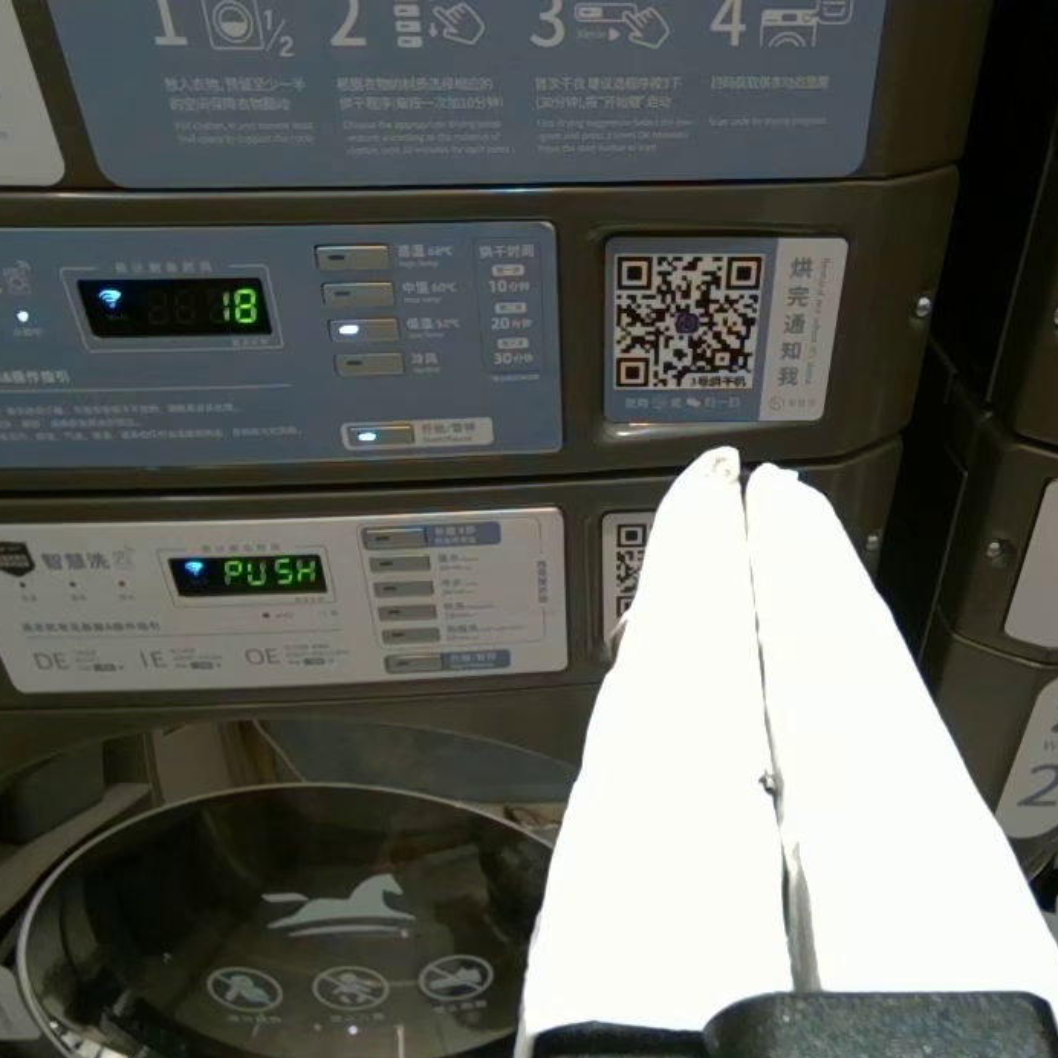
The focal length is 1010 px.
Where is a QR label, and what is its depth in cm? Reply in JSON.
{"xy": [687, 303], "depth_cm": 41.3}
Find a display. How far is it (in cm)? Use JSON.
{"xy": [136, 308], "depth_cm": 38.2}
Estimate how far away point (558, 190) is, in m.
0.375
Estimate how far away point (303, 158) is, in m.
0.356
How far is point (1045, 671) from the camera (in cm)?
55.9
